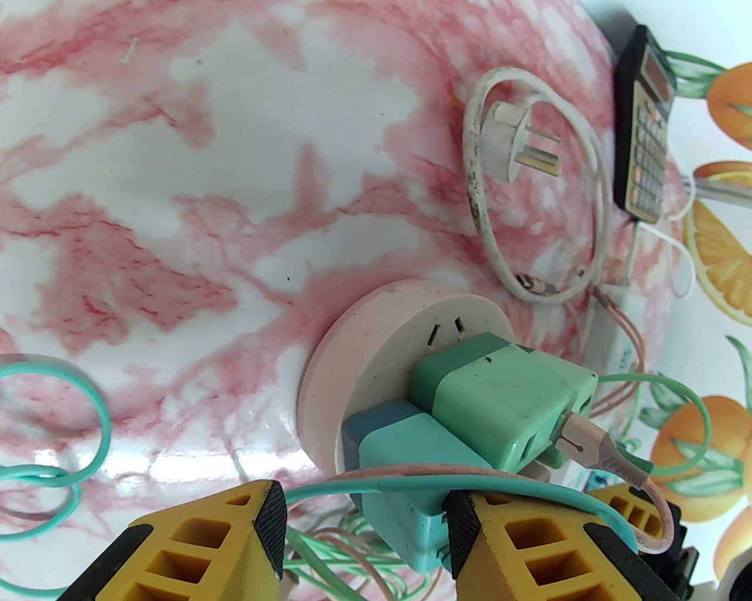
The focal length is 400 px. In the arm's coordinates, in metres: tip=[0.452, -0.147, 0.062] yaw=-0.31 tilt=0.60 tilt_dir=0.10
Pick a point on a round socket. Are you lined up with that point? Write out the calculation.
Round socket: pixel (376, 345)
Where the gripper would land, going straight down: (259, 395)
Error right in the picture ~ 0.030 m
Error up in the picture ~ 0.022 m
Picture right, in the arm's axes = (cos(yaw), sin(yaw)) = (cos(-0.31), sin(-0.31)) = (0.952, -0.305)
Picture up, in the arm's axes = (-sin(yaw), cos(yaw)) = (0.305, 0.952)
Move = error right * picture right + error up * picture up = 0.030 * (0.952, -0.305) + 0.022 * (0.305, 0.952) = (0.035, 0.012) m
New position = tip + move = (0.452, -0.147) + (0.035, 0.012) = (0.487, -0.135) m
Distance to move = sqrt(0.035**2 + 0.012**2) = 0.037 m
Lined up (within 0.02 m)? 0.037 >= 0.02, so no
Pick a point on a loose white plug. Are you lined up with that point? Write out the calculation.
Loose white plug: pixel (510, 141)
Where the gripper would land, going straight down: (259, 395)
Error right in the picture ~ 0.116 m
Error up in the picture ~ 0.100 m
Picture right, in the arm's axes = (cos(yaw), sin(yaw)) = (cos(-0.31), sin(-0.31)) = (0.952, -0.305)
Picture up, in the arm's axes = (-sin(yaw), cos(yaw)) = (0.305, 0.952)
Move = error right * picture right + error up * picture up = 0.116 * (0.952, -0.305) + 0.100 * (0.305, 0.952) = (0.141, 0.060) m
New position = tip + move = (0.452, -0.147) + (0.141, 0.060) = (0.593, -0.087) m
Distance to move = sqrt(0.141**2 + 0.060**2) = 0.153 m
Lined up (within 0.02 m)? 0.153 >= 0.02, so no
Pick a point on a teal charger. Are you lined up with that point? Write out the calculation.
Teal charger: pixel (413, 441)
Where the gripper would land, going straight down: (259, 395)
Error right in the picture ~ 0.028 m
Error up in the picture ~ -0.001 m
Picture right, in the arm's axes = (cos(yaw), sin(yaw)) = (cos(-0.31), sin(-0.31)) = (0.952, -0.305)
Picture up, in the arm's axes = (-sin(yaw), cos(yaw)) = (0.305, 0.952)
Move = error right * picture right + error up * picture up = 0.028 * (0.952, -0.305) + (-0.001) * (0.305, 0.952) = (0.026, -0.009) m
New position = tip + move = (0.452, -0.147) + (0.026, -0.009) = (0.478, -0.156) m
Distance to move = sqrt(0.026**2 + (-0.009)**2) = 0.028 m
Lined up (within 0.02 m)? 0.028 >= 0.02, so no
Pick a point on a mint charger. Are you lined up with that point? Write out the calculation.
Mint charger: pixel (505, 393)
Where the gripper would land, going straight down: (259, 395)
Error right in the picture ~ 0.055 m
Error up in the picture ~ 0.012 m
Picture right, in the arm's axes = (cos(yaw), sin(yaw)) = (cos(-0.31), sin(-0.31)) = (0.952, -0.305)
Picture up, in the arm's axes = (-sin(yaw), cos(yaw)) = (0.305, 0.952)
Move = error right * picture right + error up * picture up = 0.055 * (0.952, -0.305) + 0.012 * (0.305, 0.952) = (0.056, -0.005) m
New position = tip + move = (0.452, -0.147) + (0.056, -0.005) = (0.508, -0.152) m
Distance to move = sqrt(0.056**2 + (-0.005)**2) = 0.056 m
Lined up (within 0.02 m)? 0.056 >= 0.02, so no
